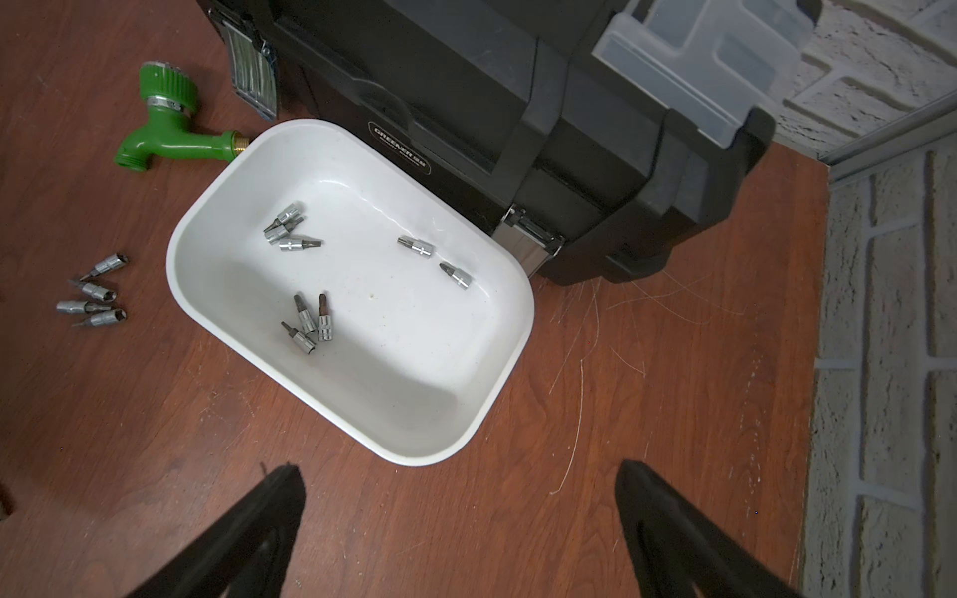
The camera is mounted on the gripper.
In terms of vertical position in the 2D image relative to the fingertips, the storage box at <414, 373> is further up.
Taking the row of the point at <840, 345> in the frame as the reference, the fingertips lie below it.
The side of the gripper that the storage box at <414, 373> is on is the left.
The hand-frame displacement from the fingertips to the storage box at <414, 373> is 1.7 inches to the left, 3.9 inches down and 6.7 inches forward.
